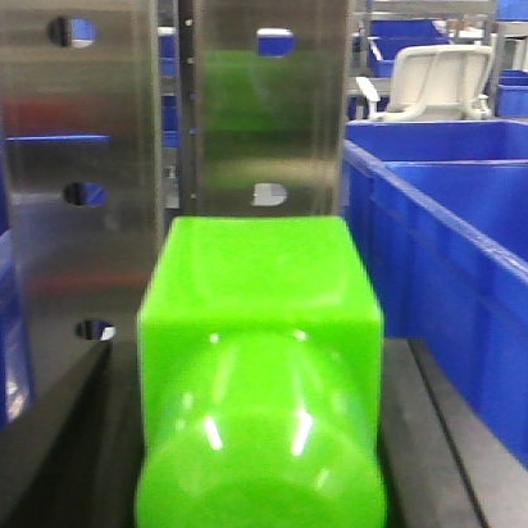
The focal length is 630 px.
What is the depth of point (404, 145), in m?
0.957
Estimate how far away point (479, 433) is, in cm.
8.2
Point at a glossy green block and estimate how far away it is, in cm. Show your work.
Location: (260, 318)
Opposite edges: (141, 376), (379, 376)
Size in the image = 379 - 141 = 238 px
True size ~ 3.4 cm
Distance = focal length * true size / size in the image = 630 * 3.4 / 238 = 9.0 cm
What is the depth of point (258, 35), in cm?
19.3
